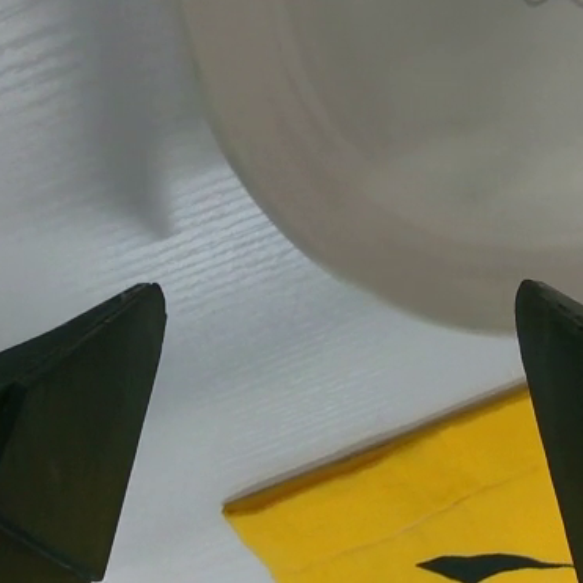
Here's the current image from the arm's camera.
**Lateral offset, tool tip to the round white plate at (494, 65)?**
1.5 in right

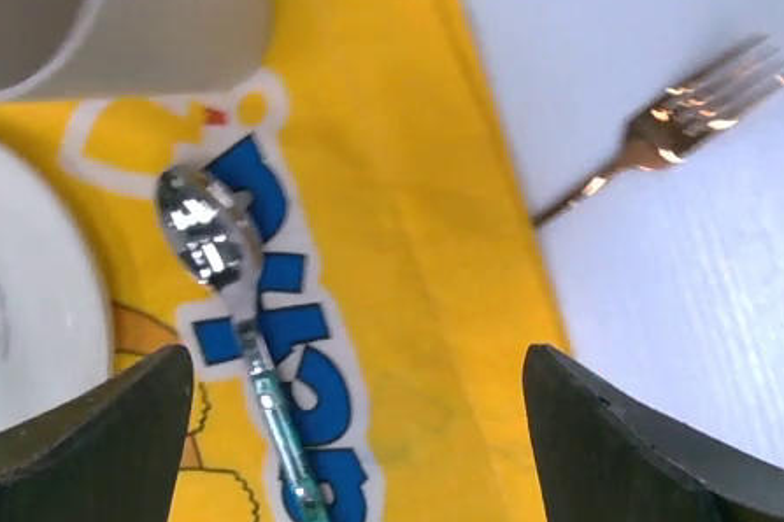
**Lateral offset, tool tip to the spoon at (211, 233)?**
2.5 in left

